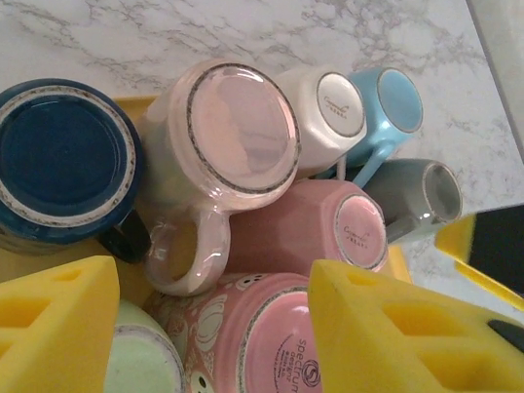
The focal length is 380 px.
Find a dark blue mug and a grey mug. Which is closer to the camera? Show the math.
Dark blue mug: pixel (52, 161), depth ≈ 18.1 cm
Grey mug: pixel (422, 200), depth ≈ 29.2 cm
Compare the depths: 18.1 < 29.2
Answer: dark blue mug
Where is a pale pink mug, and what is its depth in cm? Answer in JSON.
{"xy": [232, 137], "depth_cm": 19.6}
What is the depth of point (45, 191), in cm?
17.5
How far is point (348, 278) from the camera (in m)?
0.079
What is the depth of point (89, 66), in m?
0.293
